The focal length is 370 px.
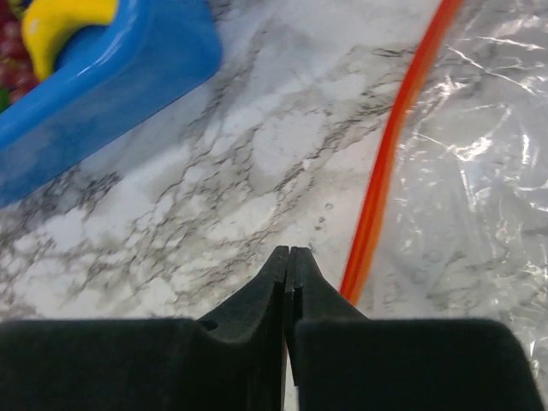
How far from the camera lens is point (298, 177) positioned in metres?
0.290

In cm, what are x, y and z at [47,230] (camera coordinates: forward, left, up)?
(42.2, 24.3, -2.7)

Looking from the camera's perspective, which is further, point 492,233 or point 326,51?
point 326,51

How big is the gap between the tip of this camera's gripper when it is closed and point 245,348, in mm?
104

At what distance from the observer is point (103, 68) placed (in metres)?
0.198

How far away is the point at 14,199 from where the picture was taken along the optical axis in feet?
1.393

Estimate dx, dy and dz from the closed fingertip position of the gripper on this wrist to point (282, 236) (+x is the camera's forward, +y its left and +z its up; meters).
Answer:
(0.151, 0.000, -0.006)

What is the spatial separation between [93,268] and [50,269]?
0.066m

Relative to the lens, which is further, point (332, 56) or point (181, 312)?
point (181, 312)

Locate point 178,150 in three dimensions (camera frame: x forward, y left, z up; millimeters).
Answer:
(337, 83, 49)

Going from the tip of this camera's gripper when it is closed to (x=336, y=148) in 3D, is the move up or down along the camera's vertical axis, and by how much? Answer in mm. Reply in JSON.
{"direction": "up", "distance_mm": 62}

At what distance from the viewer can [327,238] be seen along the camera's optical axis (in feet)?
0.931

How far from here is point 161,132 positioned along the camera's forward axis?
0.344m

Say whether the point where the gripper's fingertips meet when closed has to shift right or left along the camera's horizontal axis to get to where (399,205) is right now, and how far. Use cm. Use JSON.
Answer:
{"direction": "right", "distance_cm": 8.2}

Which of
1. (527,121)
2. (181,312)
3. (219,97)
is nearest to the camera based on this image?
(527,121)

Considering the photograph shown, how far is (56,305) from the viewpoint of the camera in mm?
427

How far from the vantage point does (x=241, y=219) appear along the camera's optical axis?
316 millimetres

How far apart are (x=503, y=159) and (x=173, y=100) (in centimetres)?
26.5

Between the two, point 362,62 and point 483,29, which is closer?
point 483,29

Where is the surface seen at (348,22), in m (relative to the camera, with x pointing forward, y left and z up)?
(0.263, -0.054, 0.132)

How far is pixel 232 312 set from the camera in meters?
0.083

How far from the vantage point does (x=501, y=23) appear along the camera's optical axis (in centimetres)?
22.1

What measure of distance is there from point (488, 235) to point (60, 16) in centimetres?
38.9

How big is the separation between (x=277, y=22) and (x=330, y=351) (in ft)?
0.975

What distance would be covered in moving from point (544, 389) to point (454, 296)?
0.267ft

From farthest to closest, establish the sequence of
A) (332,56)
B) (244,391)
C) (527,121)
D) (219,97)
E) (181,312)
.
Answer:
(181,312), (219,97), (332,56), (527,121), (244,391)

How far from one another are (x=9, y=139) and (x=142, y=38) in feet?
0.362
